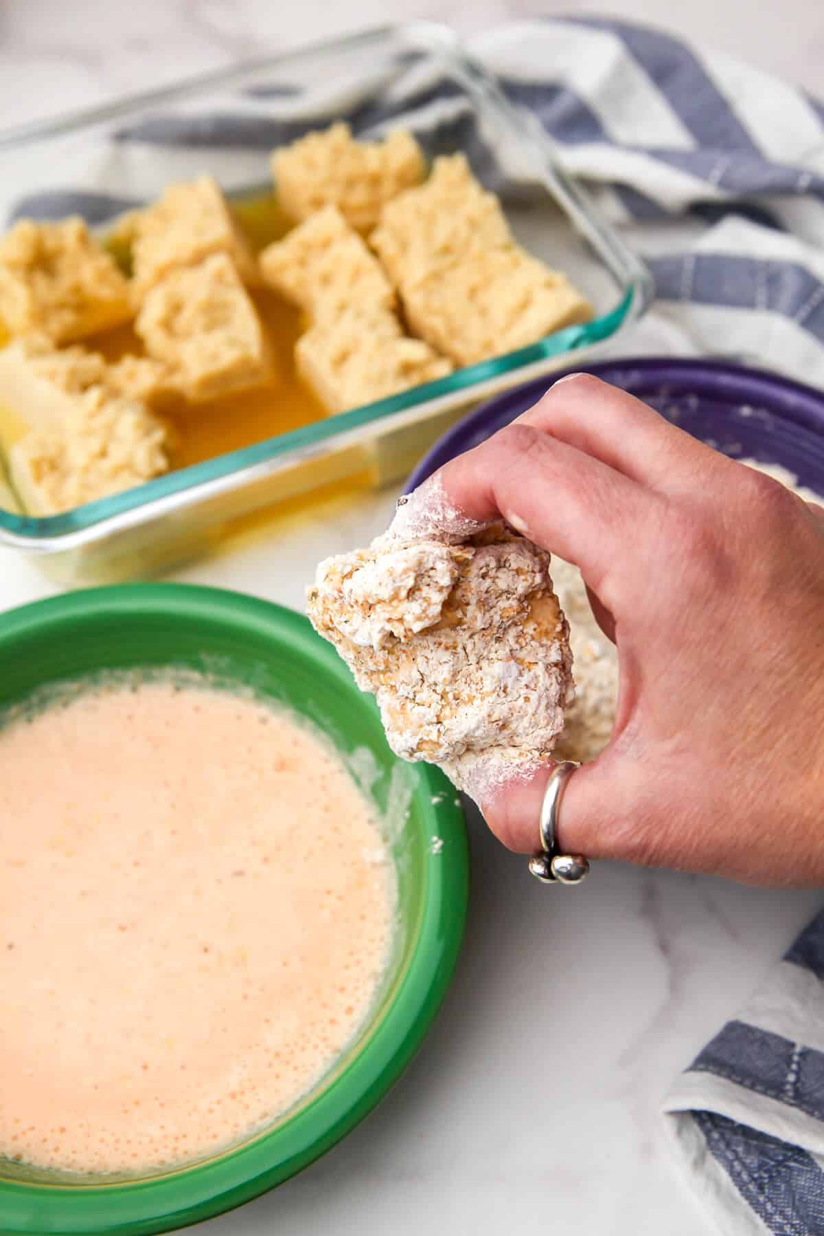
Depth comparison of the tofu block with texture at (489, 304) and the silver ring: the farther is the tofu block with texture.
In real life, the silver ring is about 2.4 centimetres long.
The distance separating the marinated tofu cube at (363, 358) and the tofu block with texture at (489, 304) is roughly 4.2 centimetres.
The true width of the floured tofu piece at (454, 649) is 4.6 centimetres.
